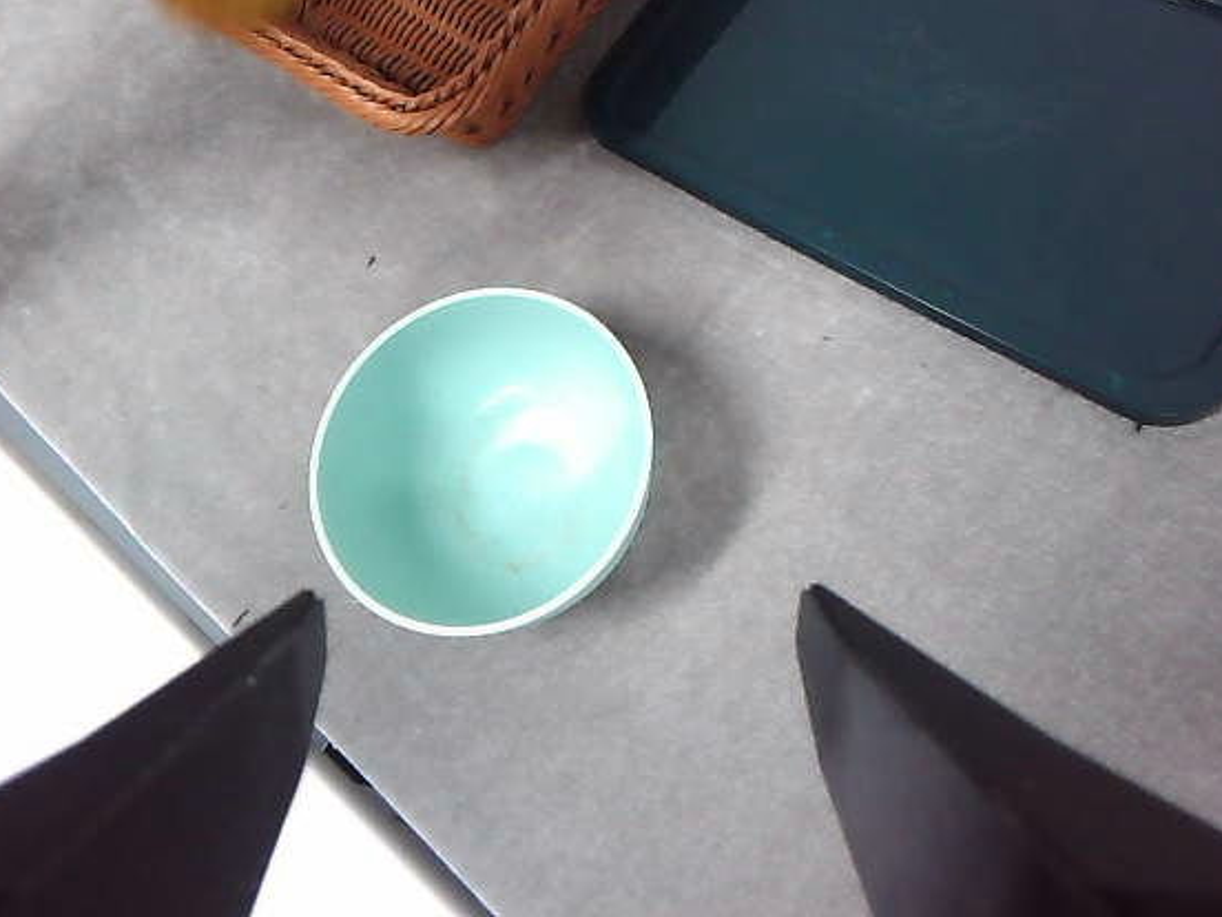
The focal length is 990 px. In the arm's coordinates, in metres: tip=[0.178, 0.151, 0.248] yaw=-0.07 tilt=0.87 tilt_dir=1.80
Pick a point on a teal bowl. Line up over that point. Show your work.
Teal bowl: pixel (483, 457)
Going straight down, the gripper lands at: (785, 772)
Error right in the image ≈ -0.103 m
Error up in the image ≈ 0.113 m
Image right, in the arm's axes = (cos(yaw), sin(yaw)) = (cos(-0.07), sin(-0.07)) = (0.998, -0.070)
Image up, in the arm's axes = (-sin(yaw), cos(yaw)) = (0.070, 0.998)
Move = error right × image right + error up × image up = -0.103 × (0.998, -0.070) + 0.113 × (0.070, 0.998) = (-0.095, 0.120) m
Target = tip + move = (0.178, 0.151) + (-0.095, 0.120) = (0.083, 0.271) m
Length of the move = √((-0.095)² + 0.120²) = 0.153 m
Already lined up (within 0.02 m)? 0.153 ≥ 0.02, so no
